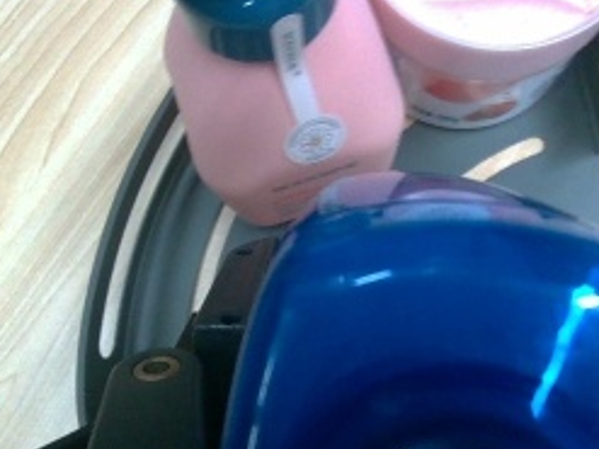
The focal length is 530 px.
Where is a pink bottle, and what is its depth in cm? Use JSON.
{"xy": [280, 66], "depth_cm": 12.5}
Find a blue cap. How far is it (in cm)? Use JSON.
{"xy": [234, 3], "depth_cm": 10.7}
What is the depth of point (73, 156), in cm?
24.4
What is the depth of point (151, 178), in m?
0.228
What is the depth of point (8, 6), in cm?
25.6
